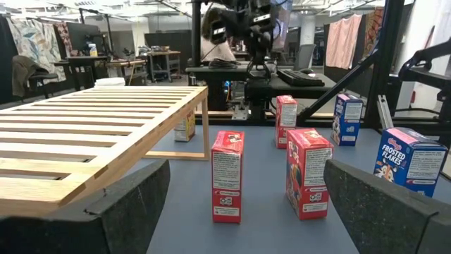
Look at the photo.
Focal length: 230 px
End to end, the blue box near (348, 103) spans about 13.1 cm.
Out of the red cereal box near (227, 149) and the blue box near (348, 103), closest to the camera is the red cereal box.
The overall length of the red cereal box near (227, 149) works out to 13.2 cm.
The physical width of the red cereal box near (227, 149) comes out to 4.0 cm.
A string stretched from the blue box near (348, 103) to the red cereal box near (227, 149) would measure 40.3 cm.
